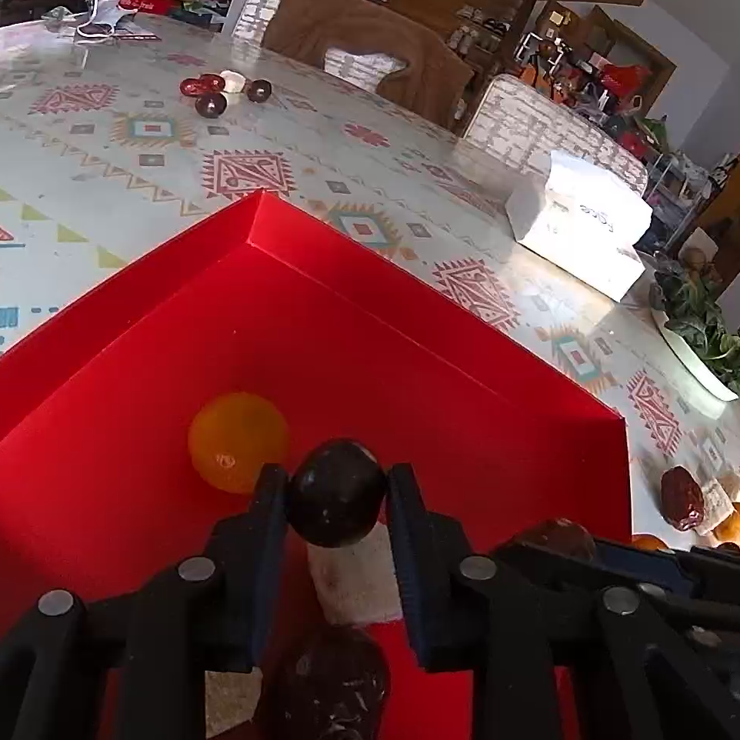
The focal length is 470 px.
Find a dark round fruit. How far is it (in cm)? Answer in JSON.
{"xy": [338, 489], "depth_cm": 10.9}
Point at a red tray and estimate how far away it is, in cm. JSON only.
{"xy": [51, 472], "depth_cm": 13.2}
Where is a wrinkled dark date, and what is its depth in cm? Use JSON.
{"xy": [325, 698], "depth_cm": 9.7}
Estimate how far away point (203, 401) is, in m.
0.176
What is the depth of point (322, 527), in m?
0.110
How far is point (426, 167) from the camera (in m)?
0.476
